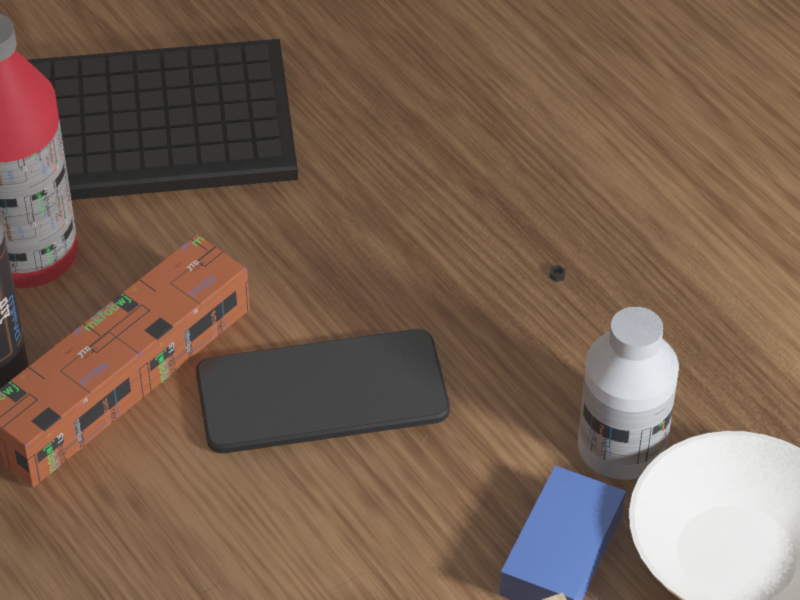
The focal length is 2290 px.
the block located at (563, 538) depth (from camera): 133 centimeters.
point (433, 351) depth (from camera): 144 centimeters.
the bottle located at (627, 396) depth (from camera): 133 centimeters.
